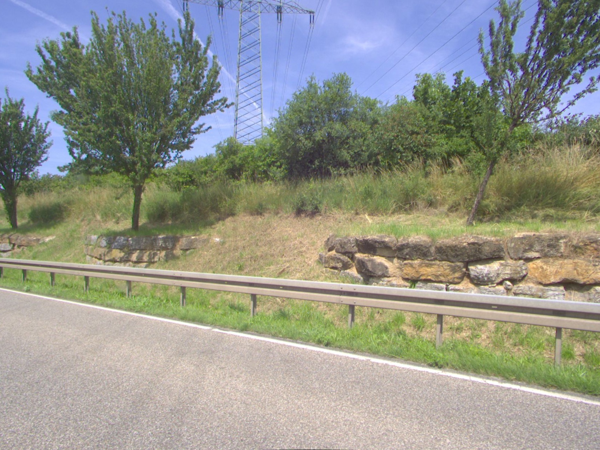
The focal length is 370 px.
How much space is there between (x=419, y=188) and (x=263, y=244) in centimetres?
482

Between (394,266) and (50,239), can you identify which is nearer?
(394,266)

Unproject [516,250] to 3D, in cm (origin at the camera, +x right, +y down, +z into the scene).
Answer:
(376, 42, 628)

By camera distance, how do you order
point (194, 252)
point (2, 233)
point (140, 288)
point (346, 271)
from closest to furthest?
point (346, 271)
point (140, 288)
point (194, 252)
point (2, 233)

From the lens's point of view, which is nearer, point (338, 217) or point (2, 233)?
point (338, 217)

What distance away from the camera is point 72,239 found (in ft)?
58.6

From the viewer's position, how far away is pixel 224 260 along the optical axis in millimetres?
11045

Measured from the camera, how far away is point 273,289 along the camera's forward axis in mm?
6380

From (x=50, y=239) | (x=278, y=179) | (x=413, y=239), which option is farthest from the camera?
(x=50, y=239)

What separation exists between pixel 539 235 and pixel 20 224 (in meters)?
26.2

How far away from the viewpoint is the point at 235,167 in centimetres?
1756

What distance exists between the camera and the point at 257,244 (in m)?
11.2

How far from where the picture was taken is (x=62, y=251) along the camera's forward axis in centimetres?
1682

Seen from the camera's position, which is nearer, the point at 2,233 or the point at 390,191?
the point at 390,191

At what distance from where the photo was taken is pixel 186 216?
48.7ft

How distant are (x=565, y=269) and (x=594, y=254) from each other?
47 cm

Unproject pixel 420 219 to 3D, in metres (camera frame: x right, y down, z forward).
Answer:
(3.16, -0.13, 9.60)

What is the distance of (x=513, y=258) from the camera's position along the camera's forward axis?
6.30 metres

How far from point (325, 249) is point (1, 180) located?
18.6 metres

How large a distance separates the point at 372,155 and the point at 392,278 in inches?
241

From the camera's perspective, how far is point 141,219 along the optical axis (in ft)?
55.2

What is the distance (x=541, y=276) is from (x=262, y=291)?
4.77 m

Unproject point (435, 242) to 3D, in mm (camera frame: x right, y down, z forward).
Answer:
(2562, 312, 6876)
